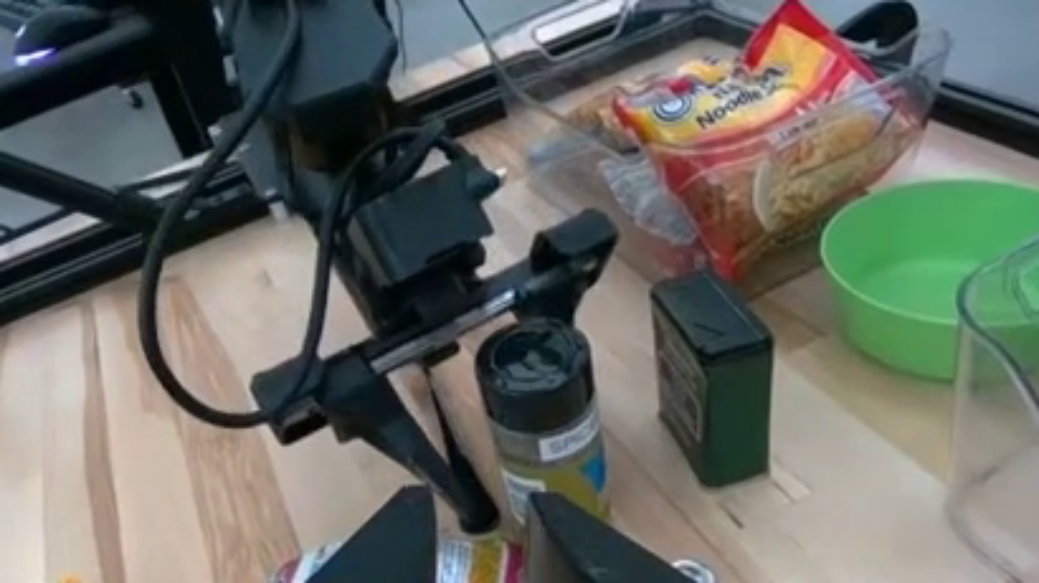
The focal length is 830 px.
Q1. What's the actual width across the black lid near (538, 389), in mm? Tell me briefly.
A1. Approximately 41 mm.

